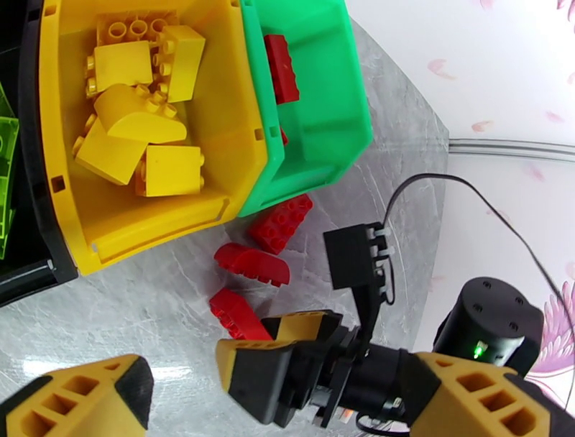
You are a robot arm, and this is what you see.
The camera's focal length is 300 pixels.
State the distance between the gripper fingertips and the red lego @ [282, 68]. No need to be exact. Around 0.23 metres to the red lego @ [282, 68].
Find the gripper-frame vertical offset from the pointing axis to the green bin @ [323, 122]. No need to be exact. It's 0.05 metres up in the gripper's frame.
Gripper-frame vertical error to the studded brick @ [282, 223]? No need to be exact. It's 0.04 metres down in the gripper's frame.
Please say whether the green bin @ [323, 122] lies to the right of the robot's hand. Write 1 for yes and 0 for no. 1
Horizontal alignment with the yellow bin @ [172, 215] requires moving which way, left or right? Should be left.
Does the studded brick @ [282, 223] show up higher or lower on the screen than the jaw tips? In the 2D image, the studded brick @ [282, 223] appears higher than the jaw tips.
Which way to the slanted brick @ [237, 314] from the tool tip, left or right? Left, I think.
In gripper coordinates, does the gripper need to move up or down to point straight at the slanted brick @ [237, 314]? It's down.
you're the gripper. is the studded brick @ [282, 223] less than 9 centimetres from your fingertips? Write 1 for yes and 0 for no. 0
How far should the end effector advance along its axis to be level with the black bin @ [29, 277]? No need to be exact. Close to 0.04 metres.
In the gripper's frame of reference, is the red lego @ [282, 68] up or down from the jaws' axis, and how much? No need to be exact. The gripper should go 0.10 metres up.
